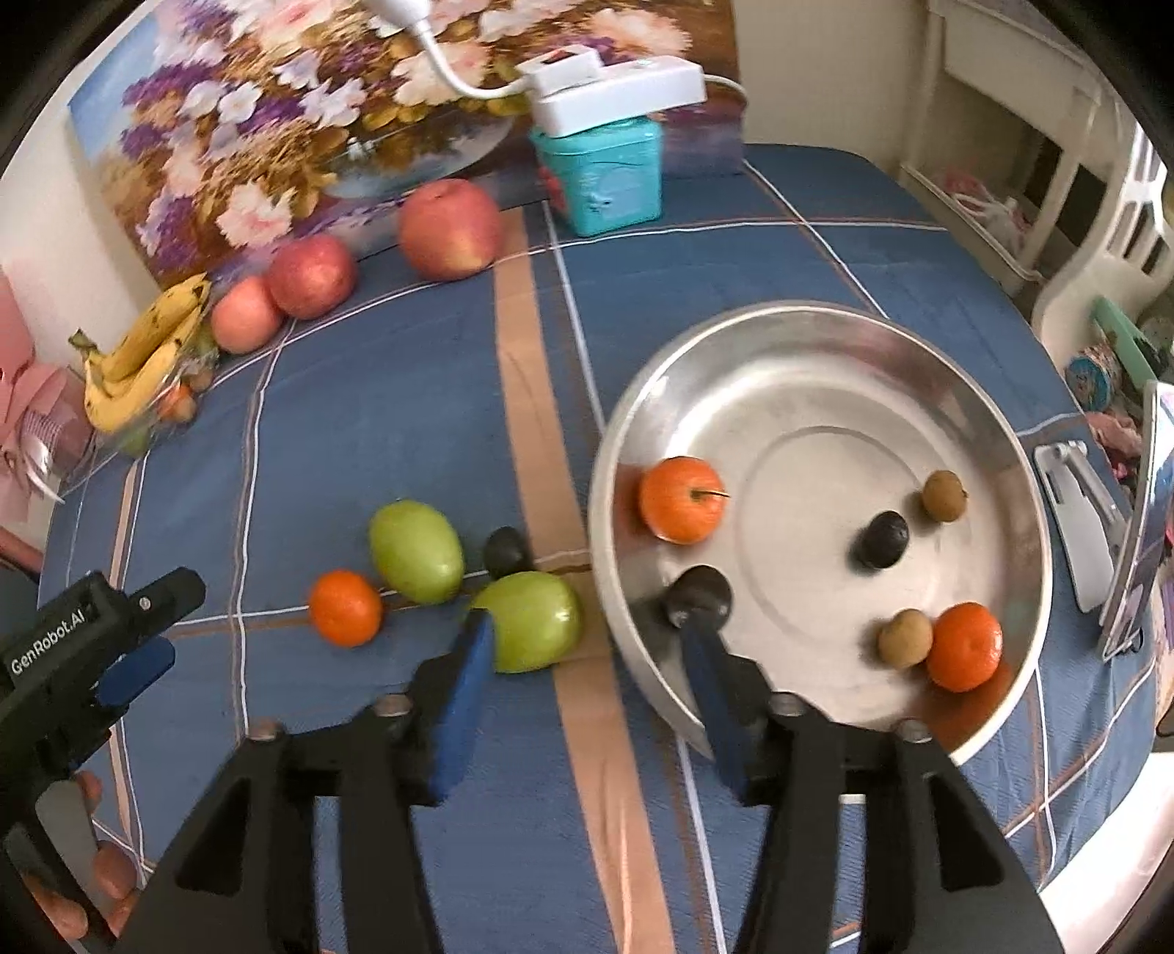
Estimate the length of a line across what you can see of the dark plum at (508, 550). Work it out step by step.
Physical size: about 2.1 cm
Endpoints: (482, 558), (528, 545)
Apparent size = sqrt((528 - 482)^2 + (558 - 545)^2) = 48 px
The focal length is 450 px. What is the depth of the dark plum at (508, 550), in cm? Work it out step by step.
Depth = focal length * physical size / apparent size = 450 * 2.1 / 48 = 19.7 cm
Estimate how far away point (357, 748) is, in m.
0.062
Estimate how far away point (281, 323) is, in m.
0.316
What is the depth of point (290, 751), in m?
0.060
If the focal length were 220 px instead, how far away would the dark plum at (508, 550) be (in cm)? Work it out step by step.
Depth = focal length * physical size / apparent size = 220 * 2.1 / 48 = 9.6 cm
